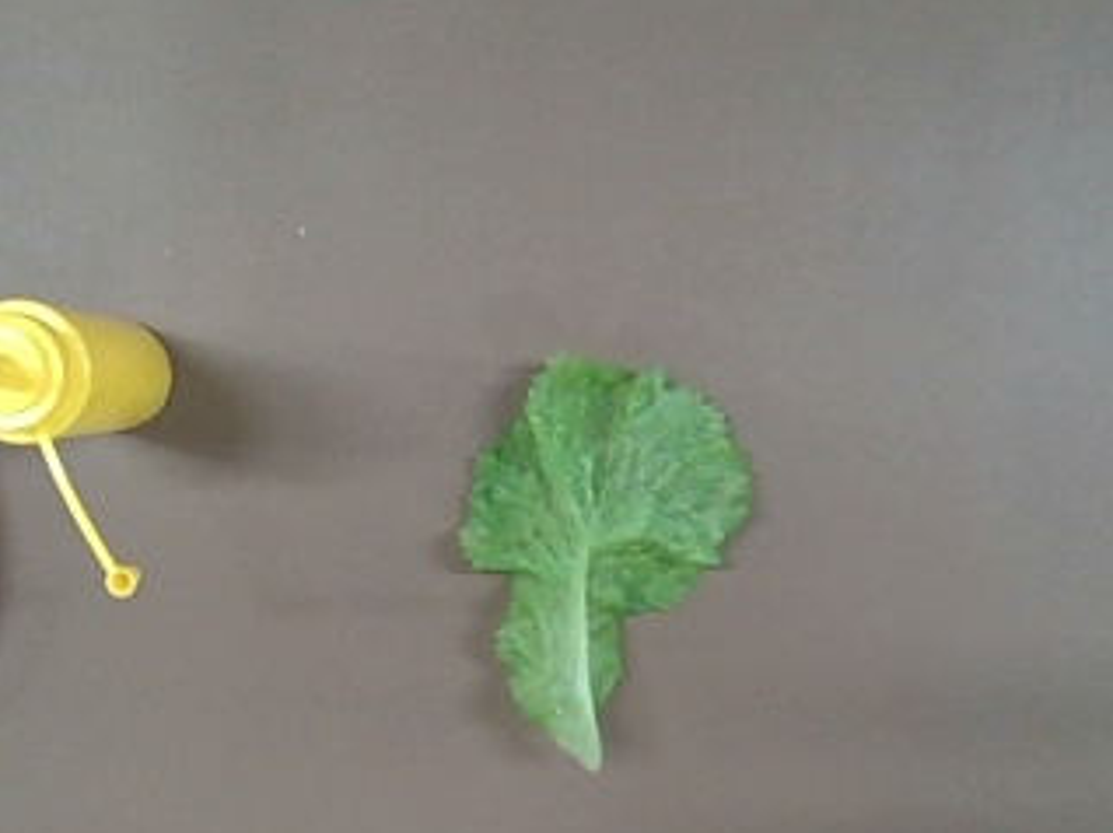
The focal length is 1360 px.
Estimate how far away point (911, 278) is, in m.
0.584
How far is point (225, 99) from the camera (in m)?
0.572
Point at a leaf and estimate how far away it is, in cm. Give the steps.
Pixel: (607, 502)
Edge pixels: (504, 667), (676, 383)
Apparent size = sqrt((676 - 504)^2 + (667 - 383)^2) = 332 px
Real size: about 14.3 cm
Distance from the camera = focal length * real size / apparent size = 1360 * 14.3 / 332 = 58.6 cm
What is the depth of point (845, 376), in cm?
59.1
